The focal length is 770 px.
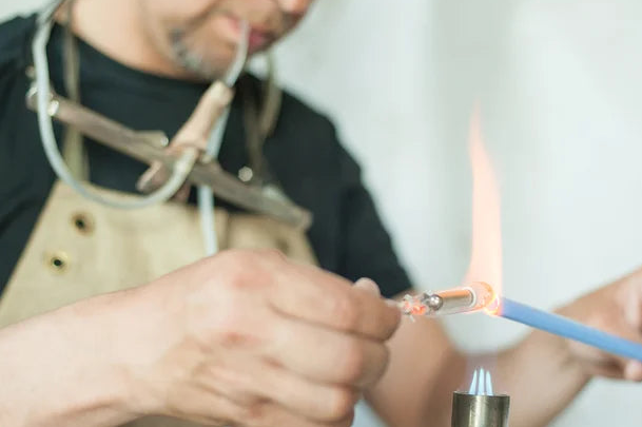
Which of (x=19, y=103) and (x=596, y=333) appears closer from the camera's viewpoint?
(x=596, y=333)

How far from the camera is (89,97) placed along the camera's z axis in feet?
2.55

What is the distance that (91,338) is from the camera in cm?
47

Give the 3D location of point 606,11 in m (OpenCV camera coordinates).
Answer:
(0.33, -0.23, 0.88)

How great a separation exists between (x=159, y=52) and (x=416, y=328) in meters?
0.41

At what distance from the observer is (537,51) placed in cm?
91

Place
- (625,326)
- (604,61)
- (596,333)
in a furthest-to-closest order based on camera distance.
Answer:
1. (604,61)
2. (625,326)
3. (596,333)

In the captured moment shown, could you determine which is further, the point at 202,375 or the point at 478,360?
the point at 478,360

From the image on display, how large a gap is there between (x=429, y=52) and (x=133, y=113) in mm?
376

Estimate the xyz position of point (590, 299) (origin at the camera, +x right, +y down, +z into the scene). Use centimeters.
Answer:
(25, 8, 69)

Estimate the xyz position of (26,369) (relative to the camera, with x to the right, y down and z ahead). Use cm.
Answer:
(-18, 10, 48)

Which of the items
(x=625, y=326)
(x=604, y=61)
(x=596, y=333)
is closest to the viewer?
(x=596, y=333)

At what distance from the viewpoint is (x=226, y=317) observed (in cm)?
44

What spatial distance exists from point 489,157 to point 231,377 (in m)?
0.54

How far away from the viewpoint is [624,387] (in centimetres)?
86

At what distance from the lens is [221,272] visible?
45cm

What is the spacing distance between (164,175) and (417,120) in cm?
39

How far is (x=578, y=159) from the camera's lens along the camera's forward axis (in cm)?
89

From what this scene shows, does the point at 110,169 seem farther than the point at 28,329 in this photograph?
Yes

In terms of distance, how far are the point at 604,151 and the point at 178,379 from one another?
61 cm

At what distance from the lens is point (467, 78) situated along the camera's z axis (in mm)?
934

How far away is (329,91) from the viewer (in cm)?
101

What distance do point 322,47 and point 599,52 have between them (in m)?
0.35
